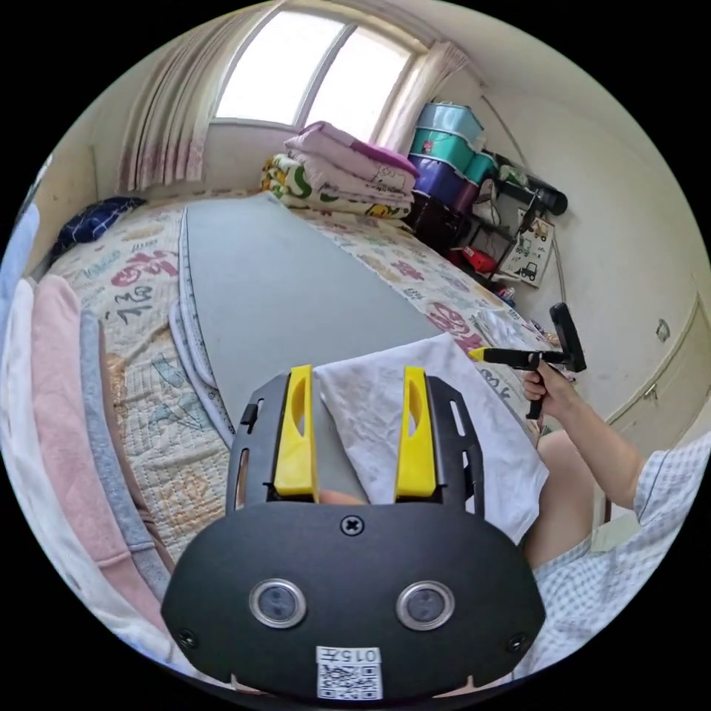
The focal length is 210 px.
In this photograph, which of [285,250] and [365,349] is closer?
[365,349]

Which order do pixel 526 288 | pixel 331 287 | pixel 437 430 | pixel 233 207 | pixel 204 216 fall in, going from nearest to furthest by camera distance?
pixel 437 430 → pixel 331 287 → pixel 204 216 → pixel 233 207 → pixel 526 288

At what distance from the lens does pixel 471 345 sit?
520 mm

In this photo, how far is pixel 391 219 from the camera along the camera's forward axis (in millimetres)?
1241

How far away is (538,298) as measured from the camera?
1.503 m

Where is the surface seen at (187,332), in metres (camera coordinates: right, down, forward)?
(-0.256, -0.045, 0.250)

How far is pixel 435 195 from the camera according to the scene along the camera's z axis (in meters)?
1.332

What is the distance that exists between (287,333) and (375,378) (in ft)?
0.472

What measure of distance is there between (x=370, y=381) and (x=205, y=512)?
25.5cm

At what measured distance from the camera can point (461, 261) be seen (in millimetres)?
1669

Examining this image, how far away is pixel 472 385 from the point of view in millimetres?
374

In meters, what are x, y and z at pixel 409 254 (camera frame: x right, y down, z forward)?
(0.247, -0.510, 0.888)

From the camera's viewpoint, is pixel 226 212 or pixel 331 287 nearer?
pixel 331 287

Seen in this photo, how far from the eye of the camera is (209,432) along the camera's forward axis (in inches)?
7.62

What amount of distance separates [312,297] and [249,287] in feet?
0.404

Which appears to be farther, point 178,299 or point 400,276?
point 400,276

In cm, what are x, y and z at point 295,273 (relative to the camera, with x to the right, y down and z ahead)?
(-13.5, -19.4, 41.8)

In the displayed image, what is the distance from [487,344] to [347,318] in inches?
18.05

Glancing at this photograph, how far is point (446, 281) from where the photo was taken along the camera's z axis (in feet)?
2.676

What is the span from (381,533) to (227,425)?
0.728 ft

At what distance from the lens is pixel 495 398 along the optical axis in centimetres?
37.1

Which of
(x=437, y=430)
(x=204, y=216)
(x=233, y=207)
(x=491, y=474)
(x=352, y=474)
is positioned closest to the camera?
(x=437, y=430)

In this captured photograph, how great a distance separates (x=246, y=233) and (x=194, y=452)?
61.8 centimetres
